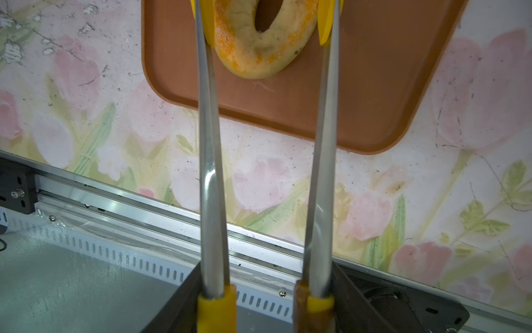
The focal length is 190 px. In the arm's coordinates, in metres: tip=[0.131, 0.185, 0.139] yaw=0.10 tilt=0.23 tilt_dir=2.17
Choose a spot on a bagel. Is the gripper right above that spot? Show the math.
Bagel: at (253, 53)
Where the gripper would land: (277, 177)
Error right in the image ≈ -0.021 m
Error up in the image ≈ 0.115 m
Image right, in the arm's axes = (cos(yaw), sin(yaw)) = (cos(0.10), sin(0.10)) = (0.995, 0.100)
Image up, in the arm's axes = (-sin(yaw), cos(yaw)) = (-0.100, 0.995)
Move = error right × image right + error up × image up = -0.021 × (0.995, 0.100) + 0.115 × (-0.100, 0.995) = (-0.032, 0.112) m
Goal = tip + move = (0.131, 0.185) + (-0.032, 0.112) = (0.099, 0.297) m
Distance to move = √((-0.032)² + 0.112²) = 0.116 m
Lined up (within 0.02 m)? 0.116 ≥ 0.02, so no
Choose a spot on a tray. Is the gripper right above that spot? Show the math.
Tray: at (394, 35)
Where the gripper would land: (277, 177)
Error right in the image ≈ 0.101 m
Error up in the image ≈ 0.134 m
Image right, in the arm's axes = (cos(yaw), sin(yaw)) = (cos(0.10), sin(0.10)) = (0.995, 0.100)
Image up, in the arm's axes = (-sin(yaw), cos(yaw)) = (-0.100, 0.995)
Move = error right × image right + error up × image up = 0.101 × (0.995, 0.100) + 0.134 × (-0.100, 0.995) = (0.087, 0.143) m
Goal = tip + move = (0.131, 0.185) + (0.087, 0.143) = (0.218, 0.328) m
Distance to move = √(0.087² + 0.143²) = 0.167 m
Lined up (within 0.02 m)? 0.167 ≥ 0.02, so no
